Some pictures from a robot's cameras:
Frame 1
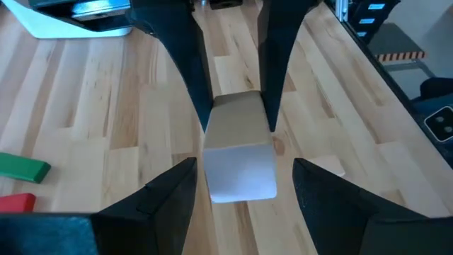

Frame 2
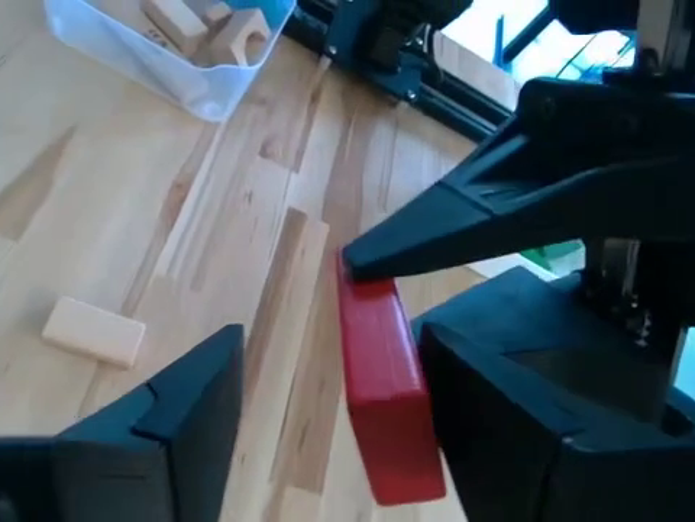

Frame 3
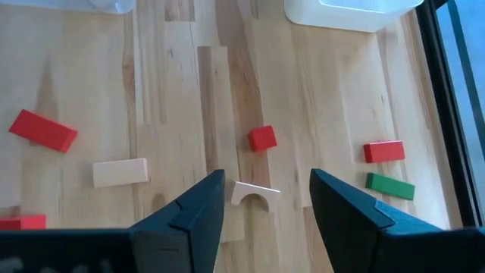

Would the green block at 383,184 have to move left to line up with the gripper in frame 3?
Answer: Yes
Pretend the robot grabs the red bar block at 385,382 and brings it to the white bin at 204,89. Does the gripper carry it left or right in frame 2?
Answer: Left
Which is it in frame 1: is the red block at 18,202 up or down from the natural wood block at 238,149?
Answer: Down
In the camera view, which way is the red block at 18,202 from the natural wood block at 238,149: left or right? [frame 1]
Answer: Left
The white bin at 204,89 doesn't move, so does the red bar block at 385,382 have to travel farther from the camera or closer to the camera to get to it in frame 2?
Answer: Farther
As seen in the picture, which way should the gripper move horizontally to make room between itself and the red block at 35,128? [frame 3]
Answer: Right
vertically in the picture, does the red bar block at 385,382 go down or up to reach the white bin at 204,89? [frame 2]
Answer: Up
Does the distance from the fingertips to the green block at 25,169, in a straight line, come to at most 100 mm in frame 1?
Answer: No
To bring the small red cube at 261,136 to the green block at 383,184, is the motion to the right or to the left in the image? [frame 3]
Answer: Right
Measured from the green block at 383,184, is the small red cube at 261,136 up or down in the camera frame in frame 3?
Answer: Up
